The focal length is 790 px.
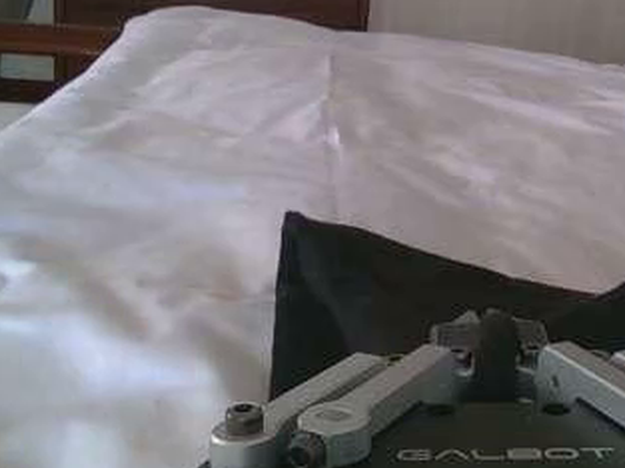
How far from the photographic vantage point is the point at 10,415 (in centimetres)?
30.7

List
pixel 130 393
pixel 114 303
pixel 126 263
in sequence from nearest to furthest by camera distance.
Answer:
pixel 130 393 → pixel 114 303 → pixel 126 263

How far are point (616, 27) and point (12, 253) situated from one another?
3581mm

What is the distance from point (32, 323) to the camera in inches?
14.57

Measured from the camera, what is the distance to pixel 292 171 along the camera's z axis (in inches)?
22.83

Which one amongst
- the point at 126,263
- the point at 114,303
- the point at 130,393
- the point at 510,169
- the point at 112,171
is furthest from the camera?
the point at 510,169

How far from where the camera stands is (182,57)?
111.2 centimetres

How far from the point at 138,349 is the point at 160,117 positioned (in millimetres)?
461

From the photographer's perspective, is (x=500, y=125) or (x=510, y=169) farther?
(x=500, y=125)

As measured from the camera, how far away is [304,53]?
1137 mm

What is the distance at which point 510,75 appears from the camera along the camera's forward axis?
1157 millimetres

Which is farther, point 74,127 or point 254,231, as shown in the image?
point 74,127

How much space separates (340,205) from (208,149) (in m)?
0.166

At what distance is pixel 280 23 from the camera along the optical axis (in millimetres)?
1510

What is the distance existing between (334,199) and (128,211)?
0.129 m

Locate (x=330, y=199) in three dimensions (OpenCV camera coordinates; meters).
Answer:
(0.013, -0.024, 0.532)

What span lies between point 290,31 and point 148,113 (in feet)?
2.268

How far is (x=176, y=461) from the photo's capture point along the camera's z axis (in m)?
0.282

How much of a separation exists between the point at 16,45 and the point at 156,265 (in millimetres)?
1263

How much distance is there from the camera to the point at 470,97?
970 millimetres

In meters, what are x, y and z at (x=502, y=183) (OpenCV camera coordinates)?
(0.155, -0.041, 0.628)

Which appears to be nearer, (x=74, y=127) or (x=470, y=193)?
(x=470, y=193)

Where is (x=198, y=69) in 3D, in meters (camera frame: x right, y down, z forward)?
(-0.139, -0.206, 0.995)
